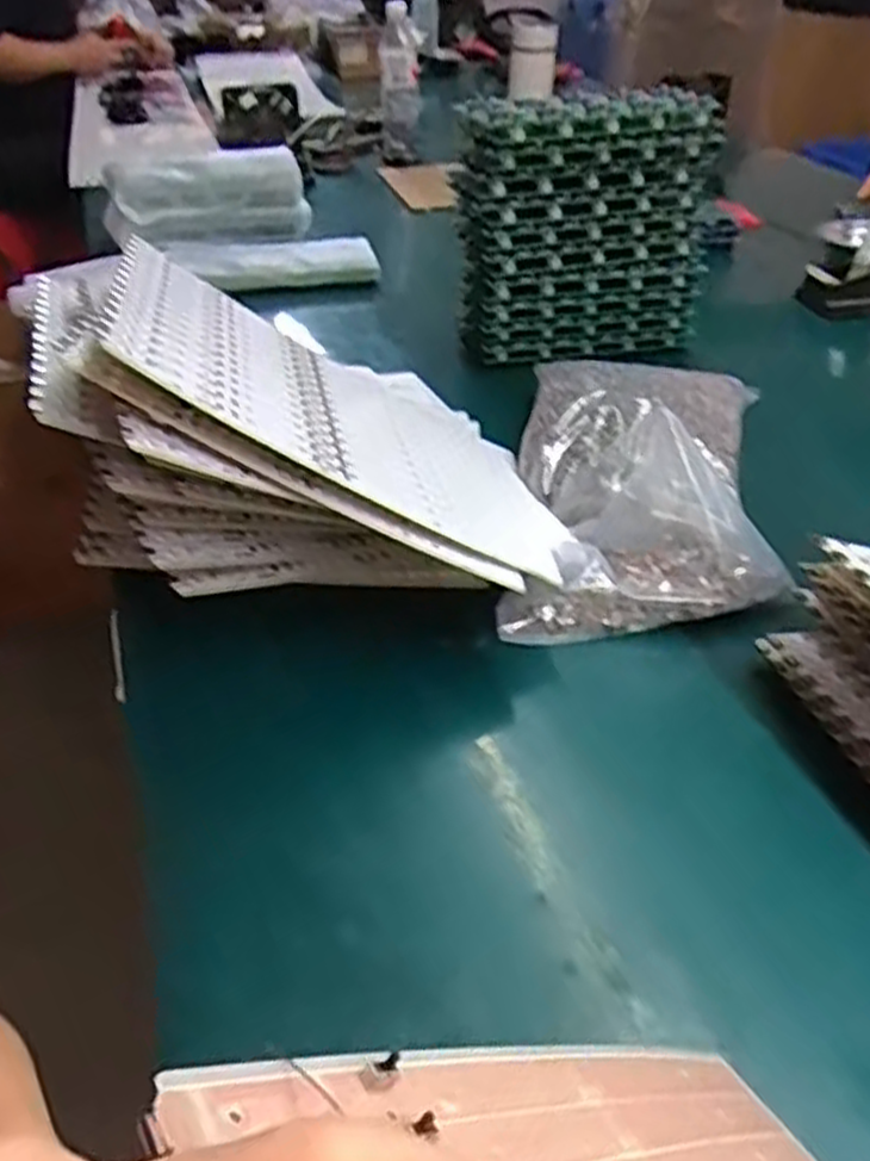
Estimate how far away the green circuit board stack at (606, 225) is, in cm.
92.5
